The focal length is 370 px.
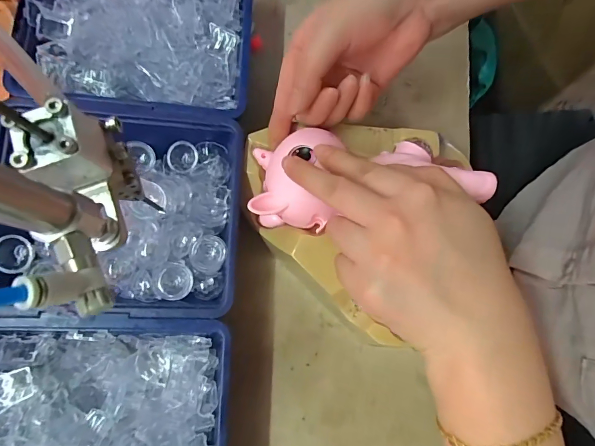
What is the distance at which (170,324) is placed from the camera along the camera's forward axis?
0.240m

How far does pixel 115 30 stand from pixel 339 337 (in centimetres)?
29.1

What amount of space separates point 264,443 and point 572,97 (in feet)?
2.844

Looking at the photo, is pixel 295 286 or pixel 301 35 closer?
pixel 301 35

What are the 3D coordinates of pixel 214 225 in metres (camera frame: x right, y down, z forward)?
(-0.061, 0.002, 0.269)

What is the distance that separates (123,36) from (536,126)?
44.5cm

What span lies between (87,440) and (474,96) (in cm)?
80.2

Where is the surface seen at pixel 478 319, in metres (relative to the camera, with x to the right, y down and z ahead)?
(0.085, 0.046, 0.173)

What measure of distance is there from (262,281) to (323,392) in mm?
99

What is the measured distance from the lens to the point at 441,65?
13.25 inches

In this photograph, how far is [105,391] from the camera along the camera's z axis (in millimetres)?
245

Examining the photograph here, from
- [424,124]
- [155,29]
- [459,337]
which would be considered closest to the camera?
[459,337]

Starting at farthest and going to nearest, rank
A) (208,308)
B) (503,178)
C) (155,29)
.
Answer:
(503,178) → (155,29) → (208,308)

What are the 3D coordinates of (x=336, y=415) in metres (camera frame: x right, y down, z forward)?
(0.030, 0.149, 0.284)

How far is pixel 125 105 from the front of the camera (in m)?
0.265

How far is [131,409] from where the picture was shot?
0.241 m

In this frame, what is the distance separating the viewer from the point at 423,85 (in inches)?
13.45

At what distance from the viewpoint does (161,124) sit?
0.877 ft

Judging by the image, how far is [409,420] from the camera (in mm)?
284

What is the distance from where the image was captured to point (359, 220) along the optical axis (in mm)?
195

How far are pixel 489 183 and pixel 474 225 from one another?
0.055 meters

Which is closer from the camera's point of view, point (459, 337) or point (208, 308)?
point (459, 337)
